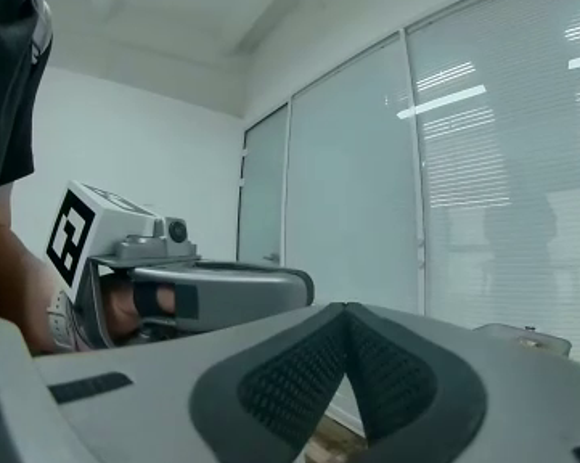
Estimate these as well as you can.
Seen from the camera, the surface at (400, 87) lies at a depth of 100.3 cm.
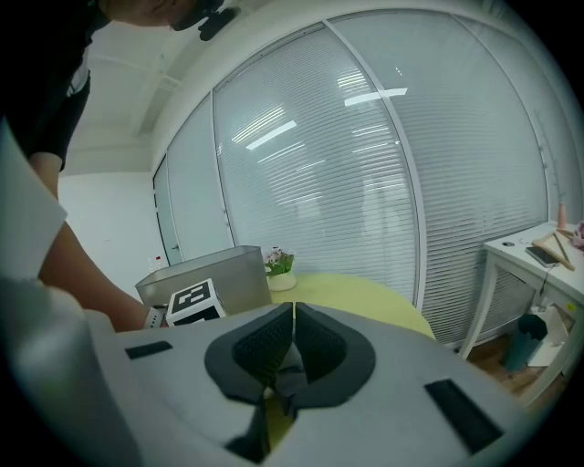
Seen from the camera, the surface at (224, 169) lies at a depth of 87.1 cm.
